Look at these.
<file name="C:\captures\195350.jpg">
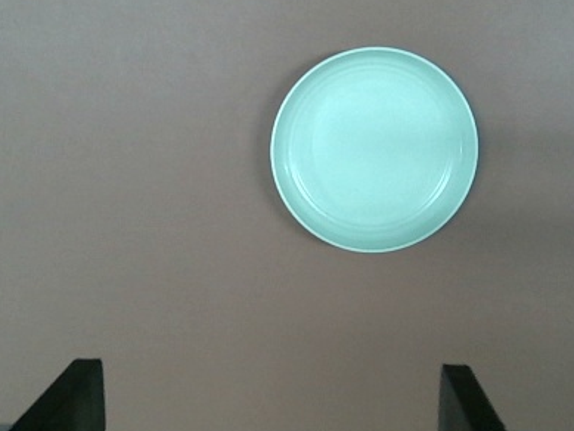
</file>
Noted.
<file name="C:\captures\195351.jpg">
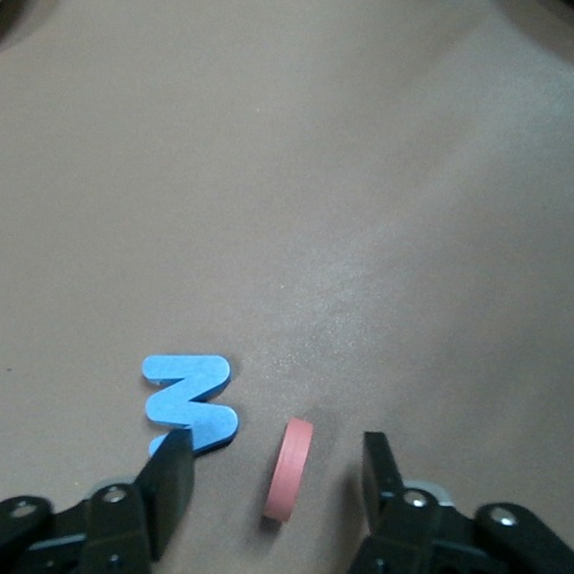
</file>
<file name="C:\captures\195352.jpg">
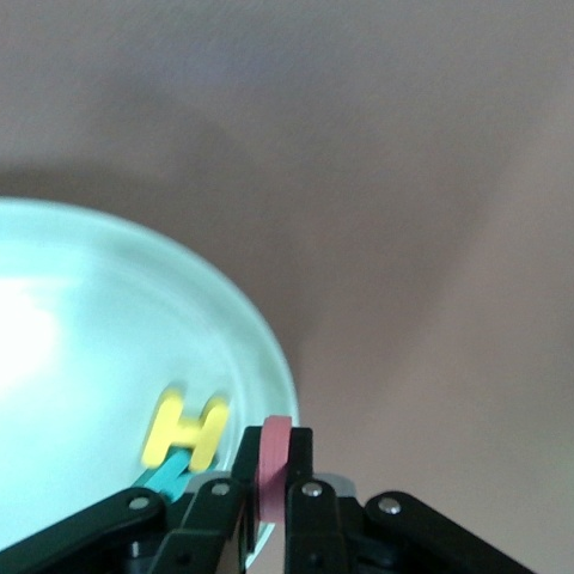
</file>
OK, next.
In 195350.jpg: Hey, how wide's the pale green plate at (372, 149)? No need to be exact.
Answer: The estimated width of the pale green plate at (372, 149) is 203 mm.
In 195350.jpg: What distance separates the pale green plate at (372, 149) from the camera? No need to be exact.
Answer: The pale green plate at (372, 149) appears at a camera distance of 565 mm.
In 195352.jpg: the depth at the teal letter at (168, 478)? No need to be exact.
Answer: The photo places the teal letter at (168, 478) at a depth of 193 mm.
